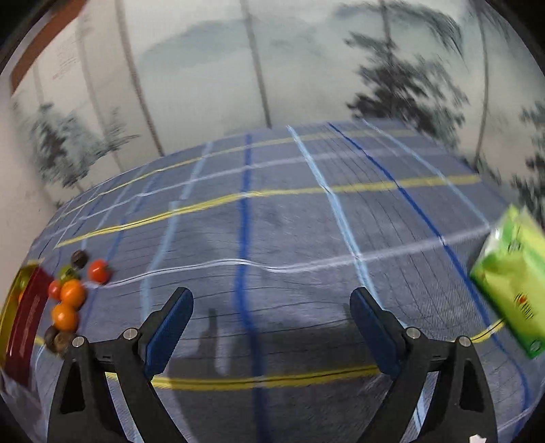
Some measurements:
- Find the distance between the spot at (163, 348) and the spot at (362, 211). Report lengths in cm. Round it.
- 22 centimeters
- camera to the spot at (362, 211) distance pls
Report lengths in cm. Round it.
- 22 centimeters
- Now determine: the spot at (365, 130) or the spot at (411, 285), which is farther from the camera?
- the spot at (365, 130)
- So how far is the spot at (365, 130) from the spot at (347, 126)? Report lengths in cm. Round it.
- 5 centimeters
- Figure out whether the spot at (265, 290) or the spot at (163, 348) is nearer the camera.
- the spot at (163, 348)
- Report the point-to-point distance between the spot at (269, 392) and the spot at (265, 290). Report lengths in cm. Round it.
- 8 centimeters
